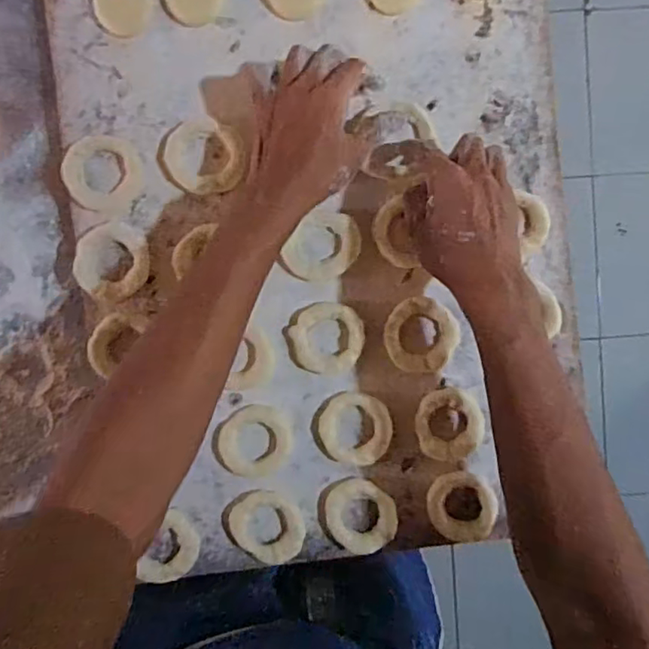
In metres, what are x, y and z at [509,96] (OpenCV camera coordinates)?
(0.157, -0.194, 0.504)

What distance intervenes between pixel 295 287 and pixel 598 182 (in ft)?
3.836

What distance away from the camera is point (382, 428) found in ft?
1.670

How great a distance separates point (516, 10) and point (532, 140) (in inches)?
4.35

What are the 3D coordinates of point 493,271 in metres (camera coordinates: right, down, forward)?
(0.116, -0.036, 0.405)

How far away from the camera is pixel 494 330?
40.7cm

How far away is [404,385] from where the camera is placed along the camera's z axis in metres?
0.515

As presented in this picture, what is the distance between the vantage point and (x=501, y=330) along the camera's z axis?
0.403m

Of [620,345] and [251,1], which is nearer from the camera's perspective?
[251,1]

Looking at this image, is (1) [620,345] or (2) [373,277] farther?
(1) [620,345]

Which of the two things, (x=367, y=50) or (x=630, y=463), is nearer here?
(x=367, y=50)

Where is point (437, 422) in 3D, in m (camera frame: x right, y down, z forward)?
(0.099, 0.086, 0.516)

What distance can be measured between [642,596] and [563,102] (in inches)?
53.67

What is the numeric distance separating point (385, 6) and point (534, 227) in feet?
0.745

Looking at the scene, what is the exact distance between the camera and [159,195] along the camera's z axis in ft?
1.646

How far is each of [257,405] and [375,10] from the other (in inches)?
13.85

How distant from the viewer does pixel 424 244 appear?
1.412ft

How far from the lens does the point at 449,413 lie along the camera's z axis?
0.518m

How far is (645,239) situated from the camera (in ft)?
4.635

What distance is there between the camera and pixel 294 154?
0.421 metres

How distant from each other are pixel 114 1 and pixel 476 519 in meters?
0.535
